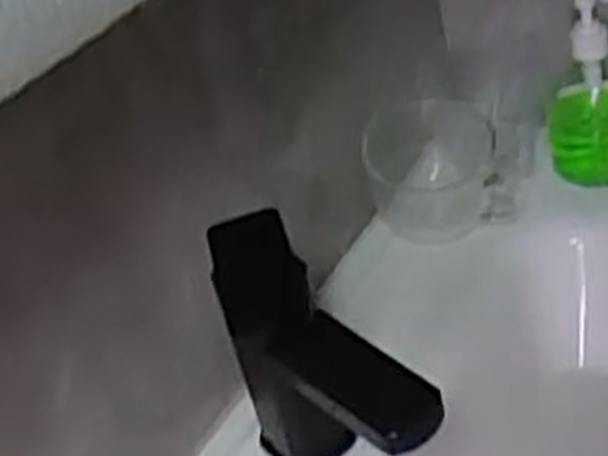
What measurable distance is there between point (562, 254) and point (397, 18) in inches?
9.42

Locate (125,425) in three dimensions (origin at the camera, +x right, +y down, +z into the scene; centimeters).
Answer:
(-9.9, 11.1, 65.0)

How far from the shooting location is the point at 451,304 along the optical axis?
818 millimetres

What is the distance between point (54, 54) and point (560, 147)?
579 mm

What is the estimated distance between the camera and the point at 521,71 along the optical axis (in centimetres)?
90.3

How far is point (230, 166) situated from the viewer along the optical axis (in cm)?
75.1

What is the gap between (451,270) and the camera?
2.729 ft

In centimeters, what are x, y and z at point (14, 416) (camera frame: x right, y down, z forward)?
(-14.1, 9.2, 57.4)

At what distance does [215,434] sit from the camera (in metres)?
0.70

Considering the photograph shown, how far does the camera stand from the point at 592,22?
0.83 meters

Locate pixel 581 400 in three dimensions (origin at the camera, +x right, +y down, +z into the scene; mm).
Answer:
(205, 127, 786)

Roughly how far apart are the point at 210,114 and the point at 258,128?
4.8 cm

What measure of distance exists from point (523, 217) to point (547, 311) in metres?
0.08

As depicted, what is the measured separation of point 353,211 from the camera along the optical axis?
0.83 metres

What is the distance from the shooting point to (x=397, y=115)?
0.85 meters

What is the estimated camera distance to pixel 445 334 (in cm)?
80.9
